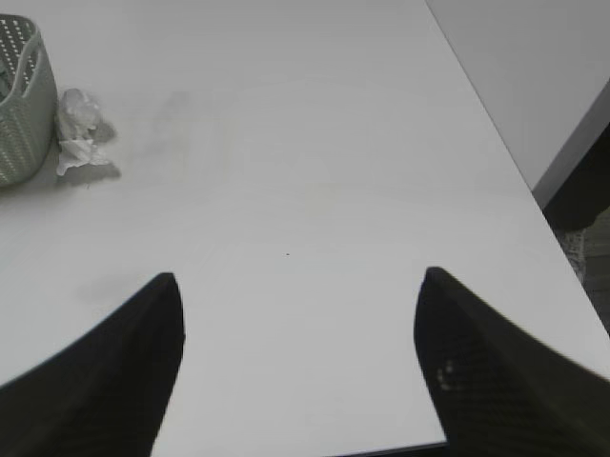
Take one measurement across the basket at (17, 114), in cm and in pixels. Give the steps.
Actual span ≈ 13.9 cm
Edge pixels: (29, 19), (29, 178)
Span in pixels = 178 - 19 = 159 px
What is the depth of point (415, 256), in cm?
39.6
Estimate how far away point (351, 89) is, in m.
0.55
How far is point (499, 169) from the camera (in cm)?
47.0
